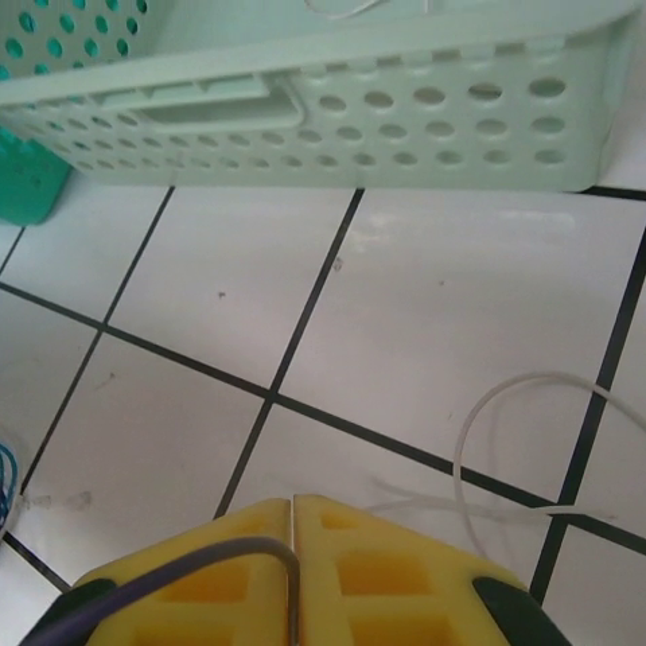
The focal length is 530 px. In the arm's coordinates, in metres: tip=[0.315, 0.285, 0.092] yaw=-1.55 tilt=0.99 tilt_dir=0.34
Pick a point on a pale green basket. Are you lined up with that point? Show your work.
Pale green basket: at (296, 81)
Where the gripper would land if lowered straight down: (410, 549)
Offset right in the picture ≈ 0.000 m
Offset up in the picture ≈ 0.120 m
Picture right, in the arm's axes = (cos(yaw), sin(yaw)) = (cos(-1.55), sin(-1.55)) = (0.021, -1.000)
Picture up, in the arm's axes = (-sin(yaw), cos(yaw)) = (1.000, 0.021)
Move = offset right · picture right + offset up · picture up = 0.000 · (0.021, -1.000) + 0.120 · (1.000, 0.021) = (0.120, 0.003) m
Goal = tip + move = (0.315, 0.285) + (0.120, 0.003) = (0.435, 0.288) m
Length of the move = √(0.120² + 0.003²) = 0.120 m
Lined up (within 0.02 m)? 0.120 ≥ 0.02, so no
